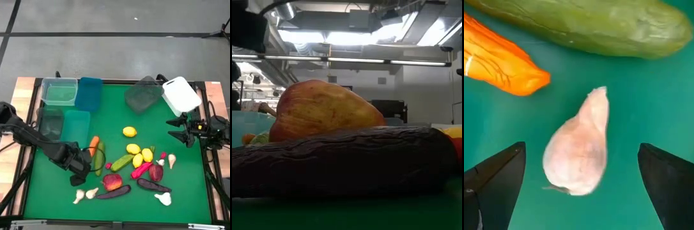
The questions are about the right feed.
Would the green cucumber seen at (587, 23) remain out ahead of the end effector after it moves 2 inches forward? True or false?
False
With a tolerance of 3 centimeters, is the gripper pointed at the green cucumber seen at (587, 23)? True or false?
False
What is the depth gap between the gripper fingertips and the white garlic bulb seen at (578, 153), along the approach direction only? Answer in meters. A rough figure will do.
Roughly 0.02 meters
